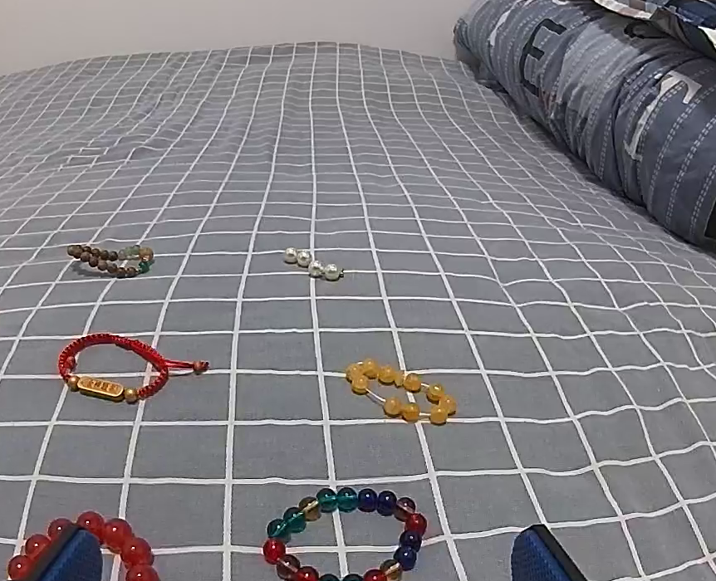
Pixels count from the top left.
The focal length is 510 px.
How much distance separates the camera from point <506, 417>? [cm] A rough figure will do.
27cm
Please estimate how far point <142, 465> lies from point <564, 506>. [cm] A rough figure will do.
21cm
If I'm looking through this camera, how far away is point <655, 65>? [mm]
567mm
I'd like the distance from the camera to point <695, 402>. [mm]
293mm
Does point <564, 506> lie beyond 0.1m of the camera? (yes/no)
Yes
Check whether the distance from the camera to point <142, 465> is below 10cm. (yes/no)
No
